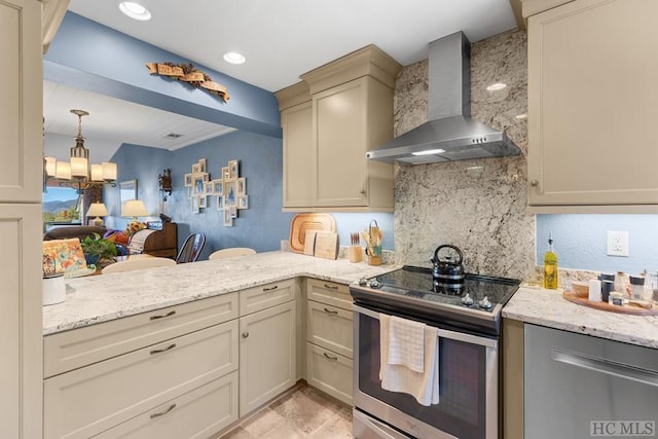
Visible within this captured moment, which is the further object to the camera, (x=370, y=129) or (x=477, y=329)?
(x=370, y=129)

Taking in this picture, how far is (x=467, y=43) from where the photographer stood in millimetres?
1988

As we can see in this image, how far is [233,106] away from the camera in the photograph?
8.11 feet

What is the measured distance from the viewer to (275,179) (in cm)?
362

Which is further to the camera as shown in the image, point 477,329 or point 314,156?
point 314,156

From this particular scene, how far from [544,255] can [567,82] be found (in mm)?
934

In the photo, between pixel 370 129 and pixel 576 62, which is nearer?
pixel 576 62

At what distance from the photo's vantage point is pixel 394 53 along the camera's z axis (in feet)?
7.12

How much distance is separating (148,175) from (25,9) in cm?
570

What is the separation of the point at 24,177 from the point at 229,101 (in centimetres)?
160

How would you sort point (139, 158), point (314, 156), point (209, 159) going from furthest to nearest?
point (139, 158) > point (209, 159) > point (314, 156)

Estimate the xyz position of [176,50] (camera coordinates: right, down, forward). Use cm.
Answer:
(-103, -114, 205)

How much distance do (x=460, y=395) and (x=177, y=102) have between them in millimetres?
2486

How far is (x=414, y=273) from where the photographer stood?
212 cm

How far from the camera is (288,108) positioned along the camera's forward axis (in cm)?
280

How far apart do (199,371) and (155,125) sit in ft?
12.9

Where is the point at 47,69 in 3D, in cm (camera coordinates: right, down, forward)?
(-155, -83, 167)

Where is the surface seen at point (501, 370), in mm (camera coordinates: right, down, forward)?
(790, 693, 1391)

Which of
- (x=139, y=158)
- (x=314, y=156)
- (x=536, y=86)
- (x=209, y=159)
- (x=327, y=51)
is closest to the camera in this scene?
(x=536, y=86)

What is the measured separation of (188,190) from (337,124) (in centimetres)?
373

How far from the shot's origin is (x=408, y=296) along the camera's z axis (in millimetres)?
1556

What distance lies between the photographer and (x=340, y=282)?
1.98 metres

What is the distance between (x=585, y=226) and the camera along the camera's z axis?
5.45 ft
